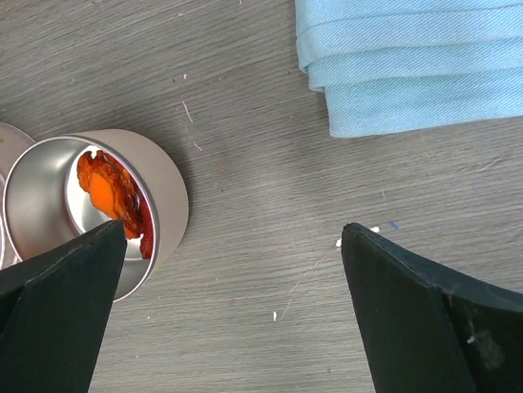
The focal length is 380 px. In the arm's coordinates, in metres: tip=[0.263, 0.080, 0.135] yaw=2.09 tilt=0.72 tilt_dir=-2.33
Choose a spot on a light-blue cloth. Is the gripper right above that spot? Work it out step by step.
Light-blue cloth: at (417, 39)
Where the gripper would land: (277, 178)
Gap right in the picture ≈ 0.077 m
Gap up in the picture ≈ 0.083 m
Picture right, in the arm's axes = (cos(yaw), sin(yaw)) = (cos(2.09), sin(2.09)) = (-0.496, 0.868)
Picture up, in the arm's axes = (-sin(yaw), cos(yaw)) = (-0.868, -0.496)
Move = gap right × picture right + gap up × picture up = 0.077 × (-0.496, 0.868) + 0.083 × (-0.868, -0.496) = (-0.110, 0.026) m
New position = tip + move = (0.263, 0.080) + (-0.110, 0.026) = (0.153, 0.106) m
Length of the move = √((-0.110)² + 0.026²) = 0.113 m
Lined up (within 0.02 m)? 0.113 ≥ 0.02, so no
